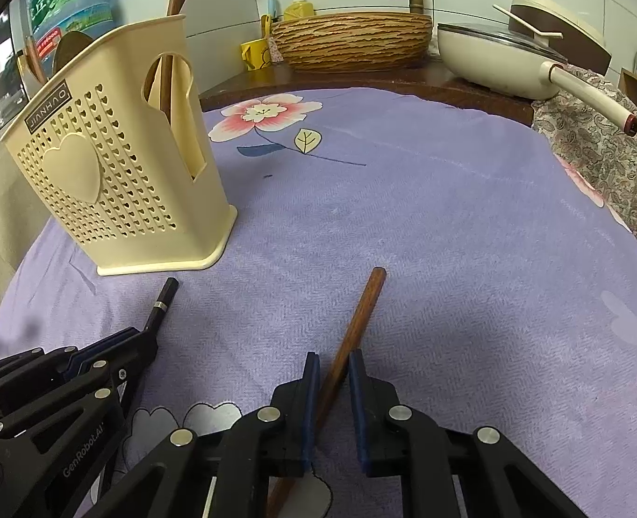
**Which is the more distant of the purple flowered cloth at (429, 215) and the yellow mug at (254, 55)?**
the yellow mug

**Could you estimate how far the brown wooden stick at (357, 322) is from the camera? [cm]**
approx. 13.2 cm

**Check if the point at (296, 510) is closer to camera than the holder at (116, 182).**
yes

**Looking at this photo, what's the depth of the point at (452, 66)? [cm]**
approx. 43.5 cm

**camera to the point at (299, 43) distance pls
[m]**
approx. 0.478 m

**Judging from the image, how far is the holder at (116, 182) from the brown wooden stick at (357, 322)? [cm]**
approx. 15.2 cm

